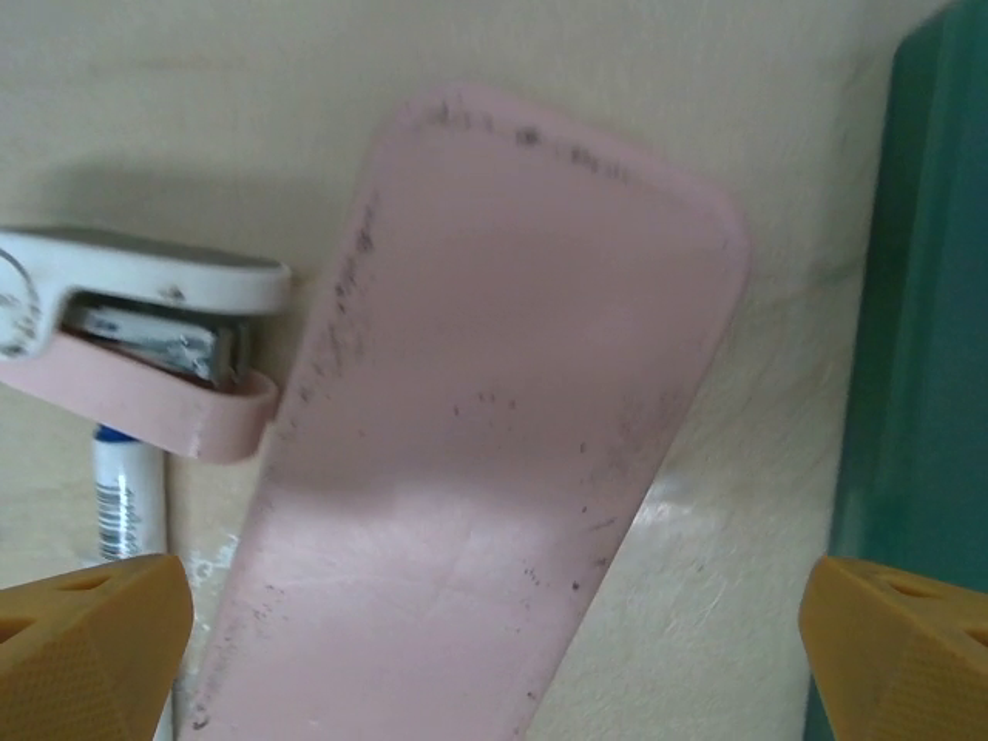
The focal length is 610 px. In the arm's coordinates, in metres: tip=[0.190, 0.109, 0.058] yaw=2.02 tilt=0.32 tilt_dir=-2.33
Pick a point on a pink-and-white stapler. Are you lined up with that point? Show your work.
Pink-and-white stapler: at (139, 332)
Spot straight below the gripper: (507, 535)
Offset right in the image ≈ -0.075 m
Offset up in the image ≈ 0.035 m
Image right, in the arm's axes = (cos(yaw), sin(yaw)) = (cos(2.02), sin(2.02)) = (-0.434, 0.901)
Image up, in the arm's axes = (-sin(yaw), cos(yaw)) = (-0.901, -0.434)
Move = offset right * image right + offset up * image up = -0.075 * (-0.434, 0.901) + 0.035 * (-0.901, -0.434) = (0.001, -0.083) m
Target = tip + move = (0.190, 0.109) + (0.001, -0.083) = (0.191, 0.026) m
Distance to move = sqrt(0.001^2 + (-0.083)^2) = 0.083 m
Lined up (within 0.02 m)? 0.083 >= 0.02, so no
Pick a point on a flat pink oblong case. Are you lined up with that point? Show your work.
Flat pink oblong case: at (479, 448)
Spot straight below the gripper: (507, 535)
Offset right in the image ≈ -0.005 m
Offset up in the image ≈ 0.016 m
Image right, in the arm's axes = (cos(yaw), sin(yaw)) = (cos(2.02), sin(2.02)) = (-0.434, 0.901)
Image up, in the arm's axes = (-sin(yaw), cos(yaw)) = (-0.901, -0.434)
Move = offset right * image right + offset up * image up = -0.005 * (-0.434, 0.901) + 0.016 * (-0.901, -0.434) = (-0.012, -0.011) m
Target = tip + move = (0.190, 0.109) + (-0.012, -0.011) = (0.178, 0.098) m
Distance to move = sqrt((-0.012)^2 + (-0.011)^2) = 0.016 m
Lined up (within 0.02 m)? 0.016 < 0.02, so yes
